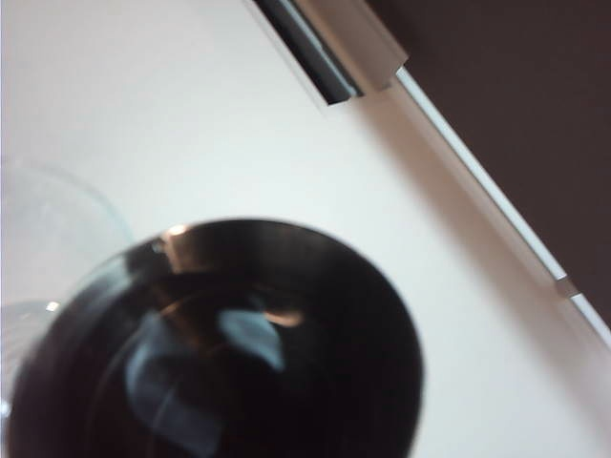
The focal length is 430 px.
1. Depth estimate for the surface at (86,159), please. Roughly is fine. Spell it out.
Three hundred thirty-two millimetres
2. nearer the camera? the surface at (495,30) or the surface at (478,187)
The surface at (495,30)
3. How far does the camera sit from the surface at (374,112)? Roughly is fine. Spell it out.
Five hundred twelve millimetres
